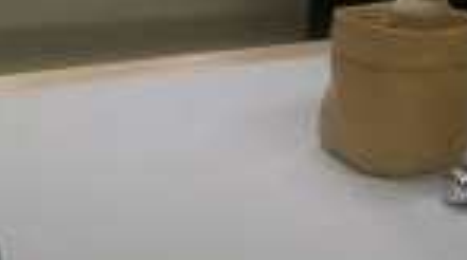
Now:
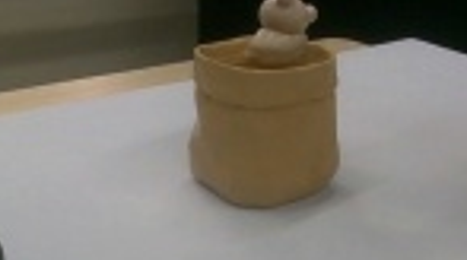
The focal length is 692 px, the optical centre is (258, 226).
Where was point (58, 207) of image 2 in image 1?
[187, 163]
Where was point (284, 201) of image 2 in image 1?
[415, 172]
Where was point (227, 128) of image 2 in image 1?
[362, 91]
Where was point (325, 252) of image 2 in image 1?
[459, 223]
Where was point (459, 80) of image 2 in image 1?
out of view
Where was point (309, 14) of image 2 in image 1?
out of view
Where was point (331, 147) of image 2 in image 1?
out of view
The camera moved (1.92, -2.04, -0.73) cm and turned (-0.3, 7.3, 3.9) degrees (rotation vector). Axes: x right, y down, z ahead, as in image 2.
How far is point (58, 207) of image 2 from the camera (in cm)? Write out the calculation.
Match in image 1: (187, 163)
Lens distortion: small
Corrected for the turn = (187, 163) rotated by (0.3, -7.3, -3.9) degrees = (92, 166)
Parallax in y = 166 - 207 = -41 px
Pixels from centre = 166 - 226 = -60 px
Depth = (focal length * move down - pixels from centre * move ahead) / parallax = (692 * (-2.04) - (-60) * (-0.73)) / (-41) = (-1411.68 - 43.8) / (-41) = -1455.48 / (-41) = 35.5 cm
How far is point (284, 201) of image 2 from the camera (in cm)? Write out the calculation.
Match in image 1: (415, 172)
Lens distortion: small
Corrected for the turn = (415, 172) rotated by (0.3, -7.3, -3.9) degrees = (320, 162)
Parallax in y = 162 - 201 = -39 px
Pixels from centre = 162 - 226 = -64 px
Depth = (focal length * move down - pixels from centre * move ahead) / parallax = (692 * (-2.04) - (-64) * (-0.73)) / (-39) = (-1411.68 - 46.72) / (-39) = -1458.4 / (-39) = 37.4 cm
